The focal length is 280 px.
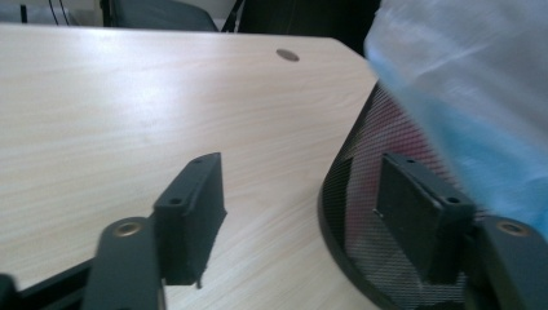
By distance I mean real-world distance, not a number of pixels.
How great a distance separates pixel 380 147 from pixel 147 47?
366 millimetres

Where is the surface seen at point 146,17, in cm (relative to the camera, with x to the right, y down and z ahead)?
(-46.5, -50.3, 101.5)

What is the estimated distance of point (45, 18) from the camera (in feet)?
4.677

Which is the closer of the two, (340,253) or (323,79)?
(340,253)

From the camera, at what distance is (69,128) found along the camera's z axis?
0.852 feet

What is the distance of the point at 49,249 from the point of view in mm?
185

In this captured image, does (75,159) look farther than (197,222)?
Yes

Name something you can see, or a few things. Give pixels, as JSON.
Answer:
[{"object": "black mesh waste bin", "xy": [361, 213]}]

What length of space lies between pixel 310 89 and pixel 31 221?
399mm

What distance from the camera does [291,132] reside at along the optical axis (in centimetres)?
36.9

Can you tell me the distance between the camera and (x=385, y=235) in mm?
213

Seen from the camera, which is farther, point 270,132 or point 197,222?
point 270,132

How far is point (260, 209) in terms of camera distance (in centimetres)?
26.6

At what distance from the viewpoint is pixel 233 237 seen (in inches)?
9.36

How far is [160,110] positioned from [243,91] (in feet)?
0.422

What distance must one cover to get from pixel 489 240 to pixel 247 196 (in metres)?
0.222

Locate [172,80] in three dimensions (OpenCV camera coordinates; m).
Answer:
(-0.134, -0.098, 0.369)

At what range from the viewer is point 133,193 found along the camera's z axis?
23.5 centimetres
